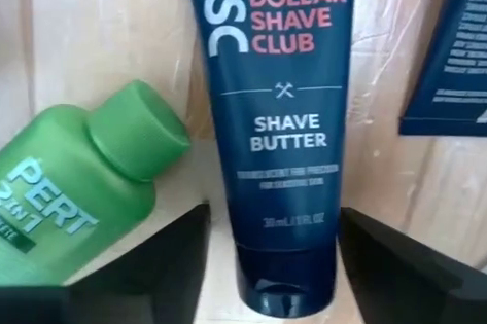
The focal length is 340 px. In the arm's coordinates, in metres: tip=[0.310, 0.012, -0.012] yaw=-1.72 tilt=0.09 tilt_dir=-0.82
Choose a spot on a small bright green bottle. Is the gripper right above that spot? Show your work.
Small bright green bottle: at (37, 199)
Spot straight below the gripper: (276, 222)
Gap right in the picture: about -0.061 m
Gap up in the picture: about 0.018 m
Picture right, in the arm's axes = (cos(yaw), sin(yaw)) = (cos(-1.72), sin(-1.72)) = (-0.149, -0.989)
Picture up, in the arm's axes = (-sin(yaw), cos(yaw)) = (0.989, -0.149)
Move = gap right * picture right + gap up * picture up = -0.061 * (-0.149, -0.989) + 0.018 * (0.989, -0.149) = (0.027, 0.058) m
New position = tip + move = (0.310, 0.012) + (0.027, 0.058) = (0.337, 0.070) m
Length of the move = sqrt(0.027^2 + 0.058^2) = 0.064 m
Lined up (within 0.02 m)? 0.064 >= 0.02, so no
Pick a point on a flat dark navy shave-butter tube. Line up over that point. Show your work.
Flat dark navy shave-butter tube: at (271, 131)
Spot straight below the gripper: (276, 222)
Gap right in the picture: about -0.005 m
Gap up in the picture: about 0.034 m
Picture right, in the arm's axes = (cos(yaw), sin(yaw)) = (cos(-1.72), sin(-1.72)) = (-0.149, -0.989)
Picture up, in the arm's axes = (-sin(yaw), cos(yaw)) = (0.989, -0.149)
Move = gap right * picture right + gap up * picture up = -0.005 * (-0.149, -0.989) + 0.034 * (0.989, -0.149) = (0.034, 0.000) m
New position = tip + move = (0.310, 0.012) + (0.034, 0.000) = (0.344, 0.012) m
Length of the move = sqrt(0.034^2 + 0.000^2) = 0.034 m
Lined up already (within 0.02 m)? 0.034 >= 0.02, so no
